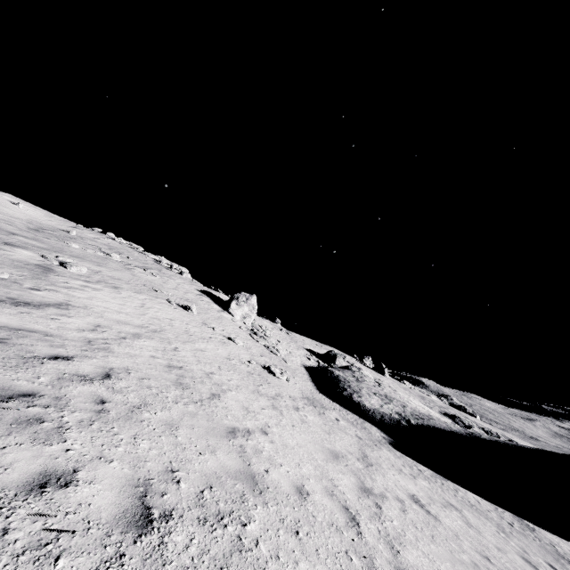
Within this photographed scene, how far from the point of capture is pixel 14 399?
4188 mm

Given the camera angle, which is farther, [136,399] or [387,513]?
[387,513]

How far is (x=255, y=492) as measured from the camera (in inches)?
183

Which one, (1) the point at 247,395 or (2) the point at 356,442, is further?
(2) the point at 356,442

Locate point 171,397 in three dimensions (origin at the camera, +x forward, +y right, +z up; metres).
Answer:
(6.96, -2.77, -2.75)

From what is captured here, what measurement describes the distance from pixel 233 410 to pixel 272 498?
3.70 m

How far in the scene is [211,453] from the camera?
5207 millimetres

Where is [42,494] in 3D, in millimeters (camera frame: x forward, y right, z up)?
(2896, -2467, -2132)

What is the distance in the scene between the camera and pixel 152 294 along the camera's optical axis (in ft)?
67.2

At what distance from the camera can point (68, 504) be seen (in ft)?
9.57

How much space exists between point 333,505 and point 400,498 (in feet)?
12.4

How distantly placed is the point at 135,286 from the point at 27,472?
18970 mm

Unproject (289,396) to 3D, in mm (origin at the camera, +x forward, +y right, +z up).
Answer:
(14383, 202, -5641)

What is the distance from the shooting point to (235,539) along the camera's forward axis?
3463 mm

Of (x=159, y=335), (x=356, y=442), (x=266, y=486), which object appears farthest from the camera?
(x=159, y=335)

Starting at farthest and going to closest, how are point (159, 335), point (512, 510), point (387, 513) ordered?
point (512, 510), point (159, 335), point (387, 513)

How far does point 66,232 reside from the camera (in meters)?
29.6

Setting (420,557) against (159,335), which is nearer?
(420,557)

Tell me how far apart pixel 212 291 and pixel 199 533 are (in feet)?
108

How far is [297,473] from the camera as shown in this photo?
621 centimetres

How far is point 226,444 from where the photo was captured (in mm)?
5840

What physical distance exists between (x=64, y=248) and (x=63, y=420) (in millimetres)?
21758

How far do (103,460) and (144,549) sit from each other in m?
1.43
